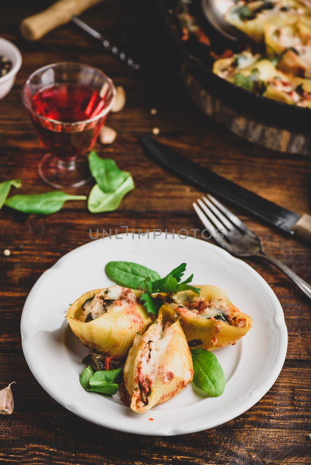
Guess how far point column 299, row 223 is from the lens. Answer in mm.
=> That's 649 millimeters.
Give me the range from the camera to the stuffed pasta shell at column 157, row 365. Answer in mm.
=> I'd estimate 490 millimeters.
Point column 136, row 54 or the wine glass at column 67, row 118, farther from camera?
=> Point column 136, row 54 is the farther one.
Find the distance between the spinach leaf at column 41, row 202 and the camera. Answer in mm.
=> Somewhere near 651 millimeters.
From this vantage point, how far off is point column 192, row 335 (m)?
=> The depth is 0.520 meters.
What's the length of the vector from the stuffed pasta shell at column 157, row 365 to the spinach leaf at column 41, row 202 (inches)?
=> It comes to 9.1 inches.
